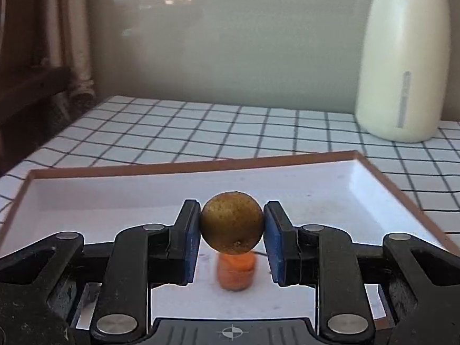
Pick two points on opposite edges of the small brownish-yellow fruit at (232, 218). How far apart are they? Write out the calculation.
Physical size ≈ 2.2 cm
Edges: (232, 191), (232, 254)
Size in the image = 254 − 191 = 63 px
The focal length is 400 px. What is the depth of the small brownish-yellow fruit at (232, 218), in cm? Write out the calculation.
Depth = focal length × physical size / size in the image = 400 × 2.2 / 63 = 14.0 cm
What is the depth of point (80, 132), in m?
0.546
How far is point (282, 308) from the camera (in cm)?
25.7
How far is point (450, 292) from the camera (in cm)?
6.4
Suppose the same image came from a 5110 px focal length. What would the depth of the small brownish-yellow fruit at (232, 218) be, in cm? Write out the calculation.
Depth = focal length × physical size / size in the image = 5110 × 2.2 / 63 = 178.4 cm
